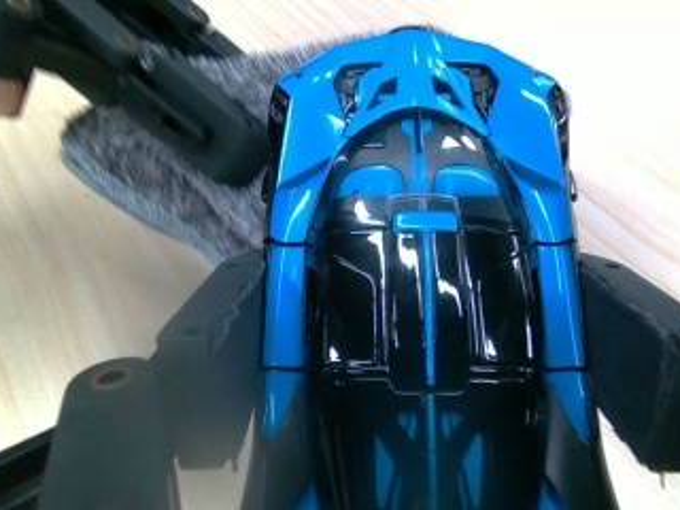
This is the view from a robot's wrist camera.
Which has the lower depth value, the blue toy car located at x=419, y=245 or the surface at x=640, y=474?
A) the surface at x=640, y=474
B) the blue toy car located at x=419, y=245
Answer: B
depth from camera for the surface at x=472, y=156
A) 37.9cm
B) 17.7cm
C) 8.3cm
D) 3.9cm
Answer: C
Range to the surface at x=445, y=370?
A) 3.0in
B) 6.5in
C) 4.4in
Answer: A
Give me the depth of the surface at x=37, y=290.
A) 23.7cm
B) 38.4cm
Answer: A
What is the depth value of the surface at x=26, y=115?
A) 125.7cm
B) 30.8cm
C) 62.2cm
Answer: B
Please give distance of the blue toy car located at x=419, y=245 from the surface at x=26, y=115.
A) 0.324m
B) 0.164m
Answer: A
